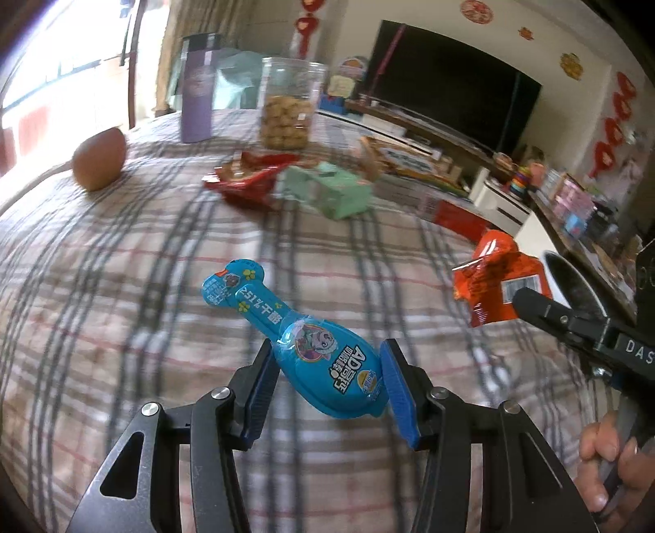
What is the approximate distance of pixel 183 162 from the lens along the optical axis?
262 millimetres

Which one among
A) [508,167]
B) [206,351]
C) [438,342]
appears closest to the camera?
[206,351]

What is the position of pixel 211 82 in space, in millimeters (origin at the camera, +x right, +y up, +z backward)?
(-181, 300, -259)

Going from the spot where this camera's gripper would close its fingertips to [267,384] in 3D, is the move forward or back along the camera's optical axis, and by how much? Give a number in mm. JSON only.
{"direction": "back", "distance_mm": 43}

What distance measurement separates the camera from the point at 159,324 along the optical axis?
123 mm

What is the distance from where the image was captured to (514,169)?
1.199 meters

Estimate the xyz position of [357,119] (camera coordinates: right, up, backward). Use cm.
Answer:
(17.9, 110.3, -146.3)

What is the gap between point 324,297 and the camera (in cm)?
16.3

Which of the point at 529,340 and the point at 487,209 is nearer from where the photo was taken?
the point at 529,340

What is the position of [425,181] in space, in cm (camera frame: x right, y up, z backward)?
(12.6, 13.5, -30.5)

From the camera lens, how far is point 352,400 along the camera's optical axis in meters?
0.095

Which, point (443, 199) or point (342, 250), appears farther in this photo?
point (443, 199)

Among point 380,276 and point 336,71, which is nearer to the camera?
point 380,276

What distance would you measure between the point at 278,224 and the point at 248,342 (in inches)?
4.22

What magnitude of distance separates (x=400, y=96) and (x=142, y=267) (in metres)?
1.816

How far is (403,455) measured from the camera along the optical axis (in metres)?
0.107

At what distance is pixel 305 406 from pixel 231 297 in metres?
0.066

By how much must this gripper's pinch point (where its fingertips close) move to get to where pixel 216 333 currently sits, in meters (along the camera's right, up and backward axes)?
(-0.066, 0.005, -0.001)

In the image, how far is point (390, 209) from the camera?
0.869 ft

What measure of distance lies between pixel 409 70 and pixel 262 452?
1.902 meters

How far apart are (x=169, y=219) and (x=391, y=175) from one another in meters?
0.249

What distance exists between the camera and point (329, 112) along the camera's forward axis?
1.497 metres

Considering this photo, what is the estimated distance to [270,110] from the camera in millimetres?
293

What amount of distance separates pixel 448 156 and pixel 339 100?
2.802 feet

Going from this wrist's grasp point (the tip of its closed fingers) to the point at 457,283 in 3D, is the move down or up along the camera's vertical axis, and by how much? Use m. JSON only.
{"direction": "up", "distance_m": 0.033}

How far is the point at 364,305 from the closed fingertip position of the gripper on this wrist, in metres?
0.047

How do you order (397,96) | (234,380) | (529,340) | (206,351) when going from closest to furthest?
(234,380) < (206,351) < (529,340) < (397,96)
